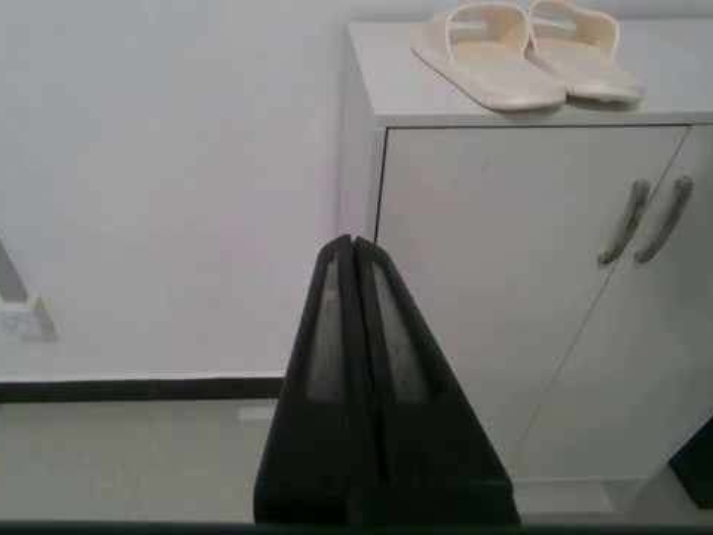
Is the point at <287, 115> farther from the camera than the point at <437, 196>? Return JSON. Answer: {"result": true}
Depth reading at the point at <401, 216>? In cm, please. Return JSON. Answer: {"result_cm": 45.5}
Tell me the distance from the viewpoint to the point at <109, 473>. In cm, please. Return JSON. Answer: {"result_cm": 91.9}
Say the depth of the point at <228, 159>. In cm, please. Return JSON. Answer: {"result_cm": 71.9}
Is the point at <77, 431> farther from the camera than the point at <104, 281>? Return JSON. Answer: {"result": true}
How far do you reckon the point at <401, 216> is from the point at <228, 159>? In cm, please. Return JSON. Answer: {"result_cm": 37.2}
